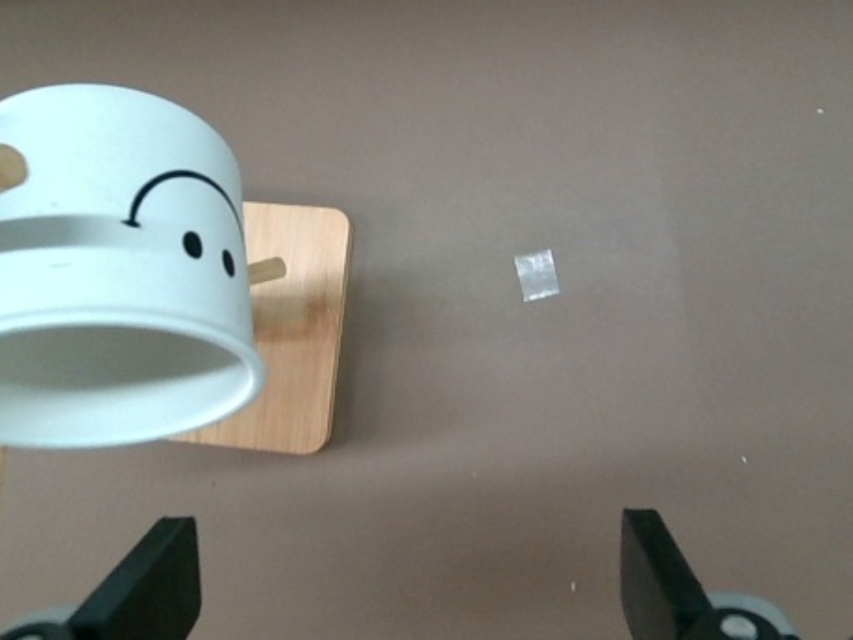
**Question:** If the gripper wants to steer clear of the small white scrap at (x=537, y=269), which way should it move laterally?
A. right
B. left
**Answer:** B

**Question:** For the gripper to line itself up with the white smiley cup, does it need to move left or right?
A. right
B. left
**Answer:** B

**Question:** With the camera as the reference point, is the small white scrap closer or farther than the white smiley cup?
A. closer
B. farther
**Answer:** B

